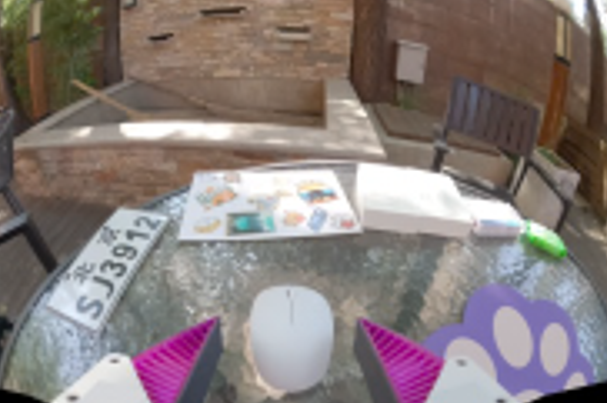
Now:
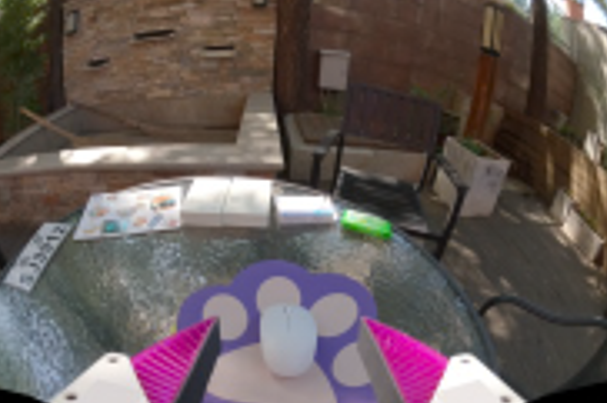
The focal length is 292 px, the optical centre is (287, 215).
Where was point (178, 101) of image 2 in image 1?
[248, 82]
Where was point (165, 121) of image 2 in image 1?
[233, 102]
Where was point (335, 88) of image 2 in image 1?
[412, 81]
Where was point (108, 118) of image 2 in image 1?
[170, 95]
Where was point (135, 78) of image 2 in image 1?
[201, 55]
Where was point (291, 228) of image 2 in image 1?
[488, 240]
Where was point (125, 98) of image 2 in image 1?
[189, 75]
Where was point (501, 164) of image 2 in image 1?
[572, 177]
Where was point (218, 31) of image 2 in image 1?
[292, 12]
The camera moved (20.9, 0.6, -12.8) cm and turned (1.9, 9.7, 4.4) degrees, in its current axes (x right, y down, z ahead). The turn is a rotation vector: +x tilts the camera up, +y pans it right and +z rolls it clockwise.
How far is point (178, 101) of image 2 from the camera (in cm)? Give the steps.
In image 1: (248, 82)
Lens distortion: too large to triangulate
Estimated depth ≈ 283.7 cm
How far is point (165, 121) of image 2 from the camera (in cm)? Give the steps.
In image 1: (233, 102)
Lens distortion: too large to triangulate
Estimated depth ≈ 294.9 cm
